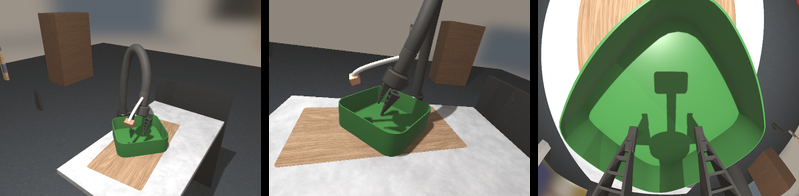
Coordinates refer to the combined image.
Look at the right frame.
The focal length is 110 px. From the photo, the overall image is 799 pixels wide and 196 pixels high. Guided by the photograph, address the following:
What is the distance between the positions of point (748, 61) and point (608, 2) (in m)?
0.215

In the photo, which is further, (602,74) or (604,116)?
(604,116)

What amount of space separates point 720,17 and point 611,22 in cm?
15.3

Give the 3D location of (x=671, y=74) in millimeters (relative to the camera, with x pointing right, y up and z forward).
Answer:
(5, 36, 160)

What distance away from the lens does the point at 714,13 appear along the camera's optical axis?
0.070m

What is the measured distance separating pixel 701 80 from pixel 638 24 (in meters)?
0.125

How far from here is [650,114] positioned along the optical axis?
0.185 metres

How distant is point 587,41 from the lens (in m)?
0.128

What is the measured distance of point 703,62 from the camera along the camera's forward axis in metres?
0.154

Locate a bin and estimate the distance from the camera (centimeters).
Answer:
(666, 94), 17.2 centimeters

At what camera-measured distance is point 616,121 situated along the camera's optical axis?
0.617 ft

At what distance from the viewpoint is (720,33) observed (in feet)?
0.295

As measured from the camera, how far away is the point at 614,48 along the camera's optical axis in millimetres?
94

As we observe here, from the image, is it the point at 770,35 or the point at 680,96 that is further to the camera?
the point at 770,35

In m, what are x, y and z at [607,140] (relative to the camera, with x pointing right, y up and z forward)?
(-0.133, -0.093, 0.196)

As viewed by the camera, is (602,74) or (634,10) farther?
(602,74)

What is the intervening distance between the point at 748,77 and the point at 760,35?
148 mm

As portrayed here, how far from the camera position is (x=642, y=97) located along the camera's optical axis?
172 millimetres
